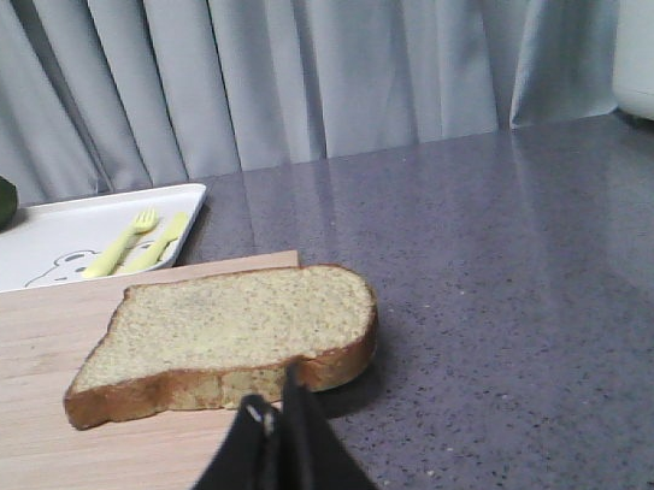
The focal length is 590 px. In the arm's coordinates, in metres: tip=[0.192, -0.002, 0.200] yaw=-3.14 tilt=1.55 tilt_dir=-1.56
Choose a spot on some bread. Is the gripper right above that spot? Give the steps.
Bread: pixel (235, 329)
Where the gripper would land: below the image
Error right in the image ≈ -0.031 m
Error up in the image ≈ 0.161 m
Image right, in the arm's axes = (cos(yaw), sin(yaw)) = (cos(-3.14), sin(-3.14)) = (-1.000, -0.002)
Image up, in the arm's axes = (-sin(yaw), cos(yaw)) = (0.002, -1.000)
Move = error right × image right + error up × image up = -0.031 × (-1.000, -0.002) + 0.161 × (0.002, -1.000) = (0.031, -0.161) m
New position = tip + move = (0.192, -0.002) + (0.031, -0.161) = (0.223, -0.163) m
Length of the move = √(0.031² + (-0.161)²) = 0.164 m
Lined up (within 0.02 m)? 0.164 ≥ 0.02, so no
